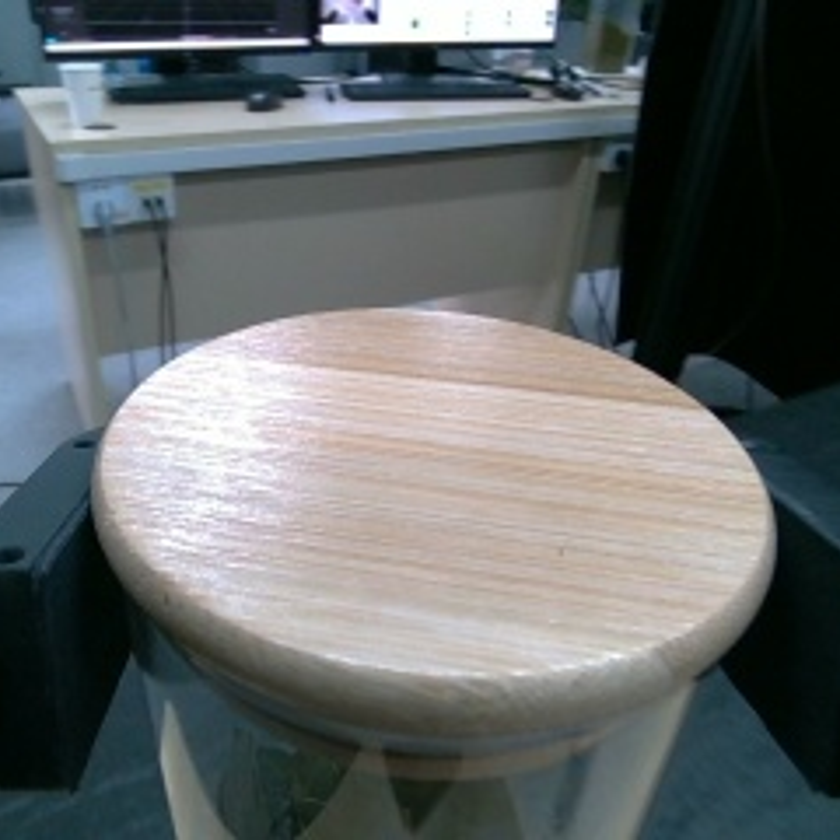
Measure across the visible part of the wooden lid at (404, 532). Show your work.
Real span ≈ 6.2 cm
Opposite edges: (99, 532), (771, 532)
Span in the image = 771 - 99 = 672 px
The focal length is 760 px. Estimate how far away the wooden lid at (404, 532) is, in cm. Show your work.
Depth = focal length × real span / span in the image = 760 × 6.2 / 672 = 7.0 cm
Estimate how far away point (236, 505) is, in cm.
7.2
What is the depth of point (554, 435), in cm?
8.2
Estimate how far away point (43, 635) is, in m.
0.069
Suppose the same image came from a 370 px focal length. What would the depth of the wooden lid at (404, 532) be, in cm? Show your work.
Depth = focal length × real span / span in the image = 370 × 6.2 / 672 = 3.4 cm
